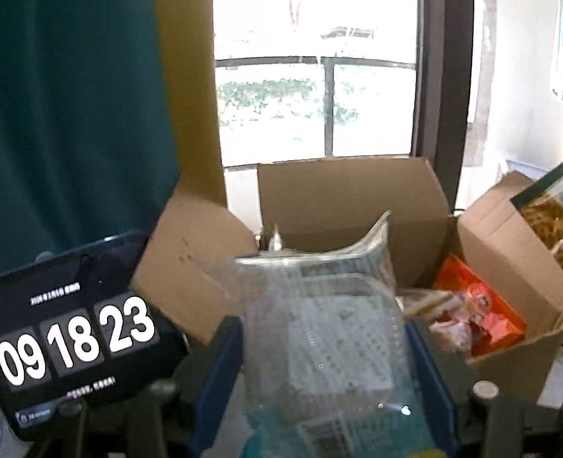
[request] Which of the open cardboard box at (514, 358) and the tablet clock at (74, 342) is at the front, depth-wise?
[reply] The open cardboard box, I think.
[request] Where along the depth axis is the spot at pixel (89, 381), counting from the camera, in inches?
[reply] The camera is 11 inches from the spot at pixel (89, 381).
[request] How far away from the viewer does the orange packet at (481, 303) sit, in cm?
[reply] Around 34 centimeters.
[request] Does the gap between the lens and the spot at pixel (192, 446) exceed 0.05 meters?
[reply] yes
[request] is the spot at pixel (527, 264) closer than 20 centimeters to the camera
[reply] no
